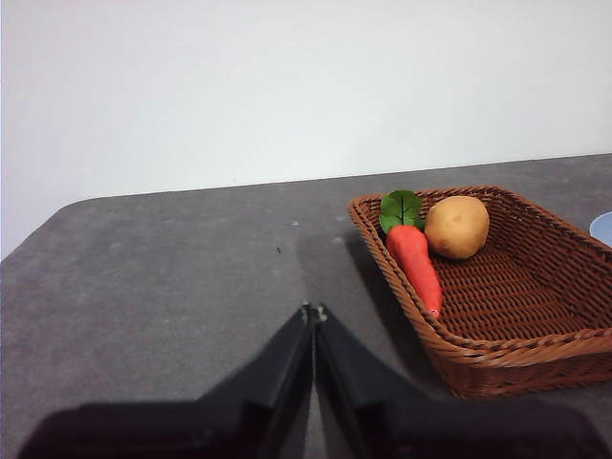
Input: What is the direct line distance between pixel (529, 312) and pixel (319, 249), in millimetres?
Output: About 242 mm
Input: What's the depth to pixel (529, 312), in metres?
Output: About 0.374 m
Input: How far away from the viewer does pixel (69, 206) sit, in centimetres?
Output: About 73.0 cm
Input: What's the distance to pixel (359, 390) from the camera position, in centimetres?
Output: About 8.2 cm
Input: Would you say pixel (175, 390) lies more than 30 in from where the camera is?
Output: No
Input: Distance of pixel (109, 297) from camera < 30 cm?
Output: No
